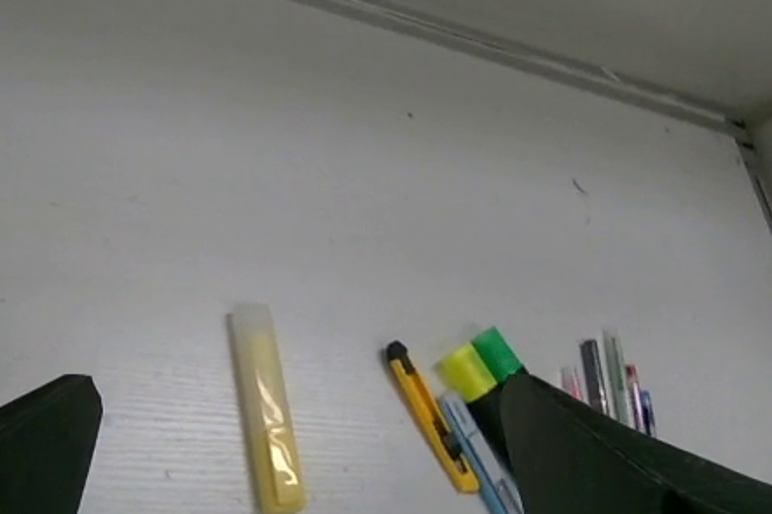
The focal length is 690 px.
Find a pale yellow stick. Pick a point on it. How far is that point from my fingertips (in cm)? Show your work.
Where the fingertips would meet: at (297, 388), depth: about 14.9 cm
Pale yellow stick: at (264, 436), depth: about 36.3 cm
Forward = object depth - fingertip depth = 36.3 - 14.9 = 21.4 cm
Right of the fingertips: about -2.6 cm
Down from the fingertips: about 4.8 cm
Total distance = sqrt(forward^2 + right^2 + down^2) = sqrt(21.4^2 + (-2.6)^2 + 4.8^2) = 22.1 cm
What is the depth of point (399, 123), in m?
0.518
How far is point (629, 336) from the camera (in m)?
0.533
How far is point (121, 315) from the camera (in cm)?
36.8
